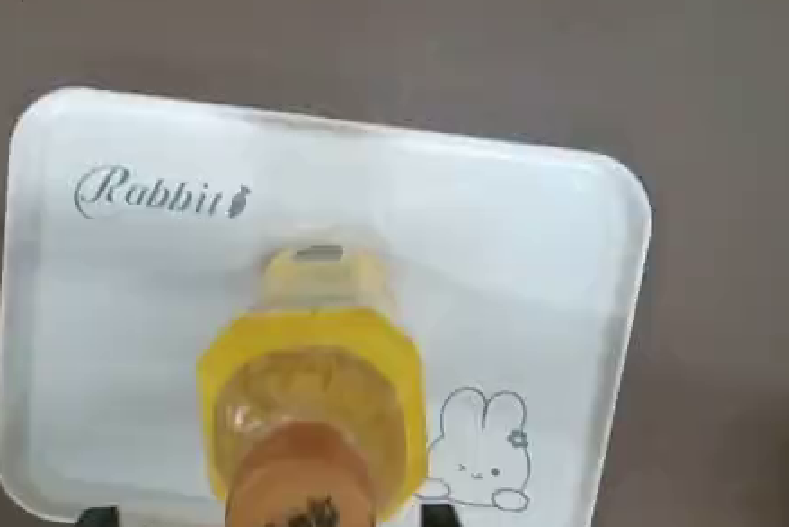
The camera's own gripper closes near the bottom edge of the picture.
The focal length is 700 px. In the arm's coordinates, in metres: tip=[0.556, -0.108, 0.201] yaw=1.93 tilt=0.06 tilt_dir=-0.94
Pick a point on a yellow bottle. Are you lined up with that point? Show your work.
Yellow bottle: pixel (313, 376)
Spot straight below the gripper: (275, 523)
Gap right in the image: about 0.008 m
Gap up in the image: about 0.029 m
Image right, in the arm's axes = (cos(yaw), sin(yaw)) = (cos(1.93), sin(1.93)) = (-0.352, 0.936)
Image up, in the arm's axes = (-sin(yaw), cos(yaw)) = (-0.936, -0.352)
Move = gap right * image right + gap up * image up = 0.008 * (-0.352, 0.936) + 0.029 * (-0.936, -0.352) = (-0.030, -0.003) m
Target = tip + move = (0.556, -0.108) + (-0.030, -0.003) = (0.526, -0.111) m
Length of the move = sqrt((-0.030)^2 + (-0.003)^2) = 0.030 m
Lined up (within 0.02 m)? 0.030 >= 0.02, so no
